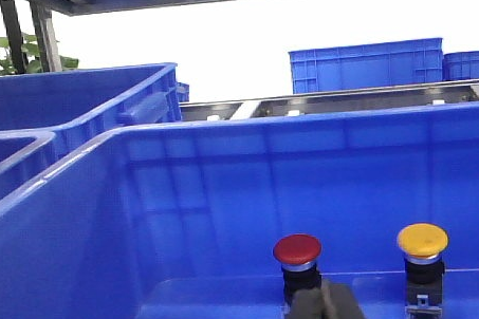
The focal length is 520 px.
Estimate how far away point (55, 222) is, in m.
0.367
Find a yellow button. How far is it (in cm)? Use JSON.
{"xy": [420, 239], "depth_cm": 40.1}
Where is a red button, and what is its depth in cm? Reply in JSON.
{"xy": [298, 248], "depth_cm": 41.5}
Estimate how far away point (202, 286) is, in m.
0.506
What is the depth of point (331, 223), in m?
0.480
